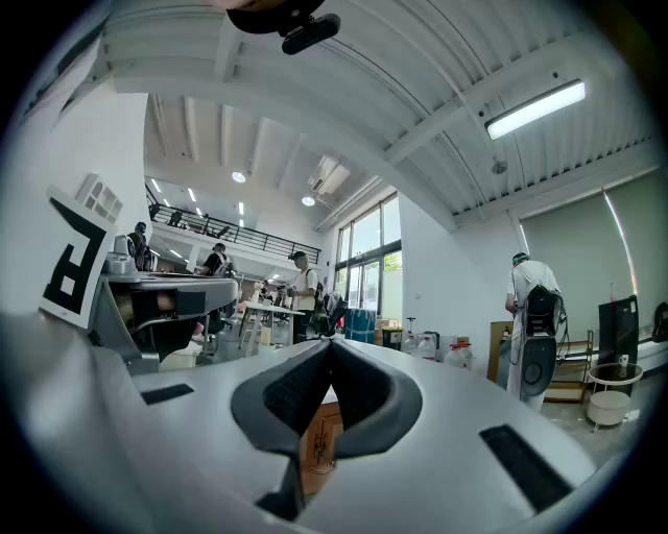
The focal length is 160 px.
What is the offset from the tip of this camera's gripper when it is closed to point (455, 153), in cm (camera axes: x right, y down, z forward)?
(137.6, -131.2, 120.6)

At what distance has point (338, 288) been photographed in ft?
18.789

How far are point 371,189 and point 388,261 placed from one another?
2.294 metres

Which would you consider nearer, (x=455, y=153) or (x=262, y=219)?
(x=455, y=153)

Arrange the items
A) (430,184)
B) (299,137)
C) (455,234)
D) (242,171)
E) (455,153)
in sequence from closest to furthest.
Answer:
(455,153), (430,184), (455,234), (299,137), (242,171)

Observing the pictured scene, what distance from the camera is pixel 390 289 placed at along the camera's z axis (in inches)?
149.41

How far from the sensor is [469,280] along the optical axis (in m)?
2.103

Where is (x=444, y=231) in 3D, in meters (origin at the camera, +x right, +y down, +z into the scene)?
(2.058, -0.636, 2.603)

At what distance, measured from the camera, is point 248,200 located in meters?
5.738

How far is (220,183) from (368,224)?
19.874 ft

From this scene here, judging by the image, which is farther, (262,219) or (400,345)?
(262,219)

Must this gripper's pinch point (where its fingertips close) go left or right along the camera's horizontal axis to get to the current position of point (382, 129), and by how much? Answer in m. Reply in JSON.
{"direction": "right", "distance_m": 0.498}

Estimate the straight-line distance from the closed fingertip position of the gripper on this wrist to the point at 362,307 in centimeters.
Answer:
462.1

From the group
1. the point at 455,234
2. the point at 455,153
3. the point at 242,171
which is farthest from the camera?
the point at 242,171

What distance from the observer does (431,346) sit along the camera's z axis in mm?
1762

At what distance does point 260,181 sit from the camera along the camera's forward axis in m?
5.995

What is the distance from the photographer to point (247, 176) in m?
5.733

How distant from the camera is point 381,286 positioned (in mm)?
4028

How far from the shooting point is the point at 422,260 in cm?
292.0

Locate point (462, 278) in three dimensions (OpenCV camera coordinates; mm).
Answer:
(2116, 235, 2194)

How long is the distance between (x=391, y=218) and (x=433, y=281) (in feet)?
7.481

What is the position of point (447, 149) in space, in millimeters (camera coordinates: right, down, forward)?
(1270, -1301, 1327)

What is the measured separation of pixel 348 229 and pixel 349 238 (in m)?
0.429

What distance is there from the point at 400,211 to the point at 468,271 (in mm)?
2138

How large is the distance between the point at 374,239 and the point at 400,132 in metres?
3.487

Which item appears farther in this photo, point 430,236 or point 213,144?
point 213,144

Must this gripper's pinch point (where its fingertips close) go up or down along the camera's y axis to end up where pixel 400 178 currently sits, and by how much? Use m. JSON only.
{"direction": "up", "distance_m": 1.056}
